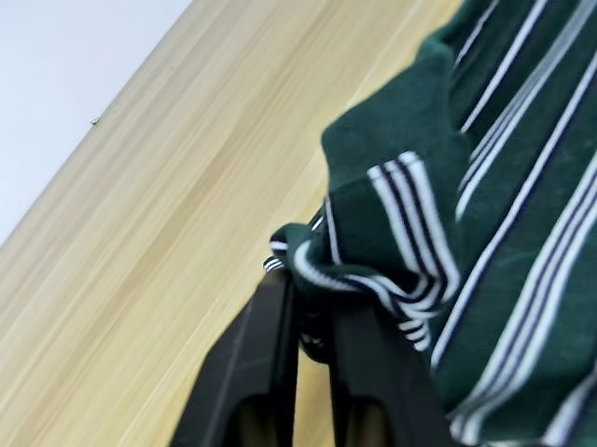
- camera to pixel (217, 342) longer than camera to pixel (260, 126)?
- no
- Along the viewing direction, how far away is pixel (315, 291)? Reply in plain English.
- From the lens, pixel (315, 291) is about 6.9 centimeters away.
- dist pixel (445, 256) to pixel (536, 114)? Reply in plain English.
- The estimated distance from pixel (536, 114) to pixel (445, 256) is 12.7 centimeters.
- Which is farther from the spot the photo was taken from, pixel (445, 256) or pixel (536, 114)? Reply in plain English.
- Of the pair pixel (445, 256) and pixel (536, 114), the one farther out is pixel (536, 114).
- Say which is more distant from the camera: pixel (297, 114) or pixel (554, 245). Reply in plain English.
- Given pixel (297, 114) and pixel (554, 245), the farther one from the lens is pixel (297, 114).
